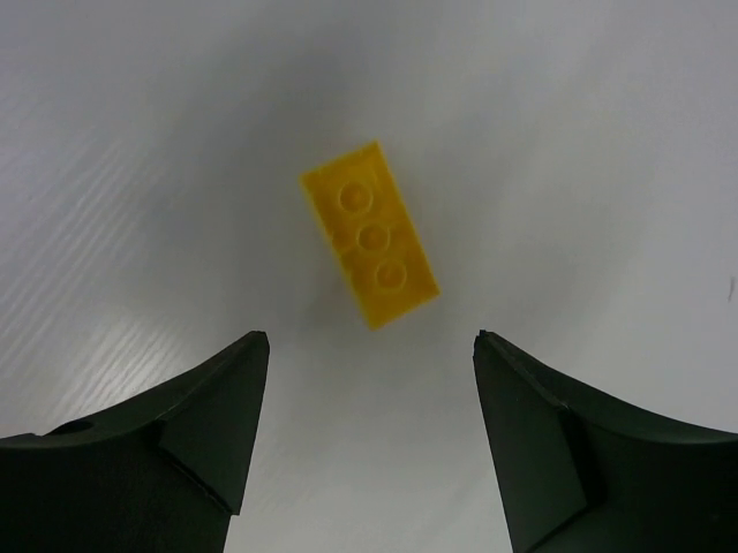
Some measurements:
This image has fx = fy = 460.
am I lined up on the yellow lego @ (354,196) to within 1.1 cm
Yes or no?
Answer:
no
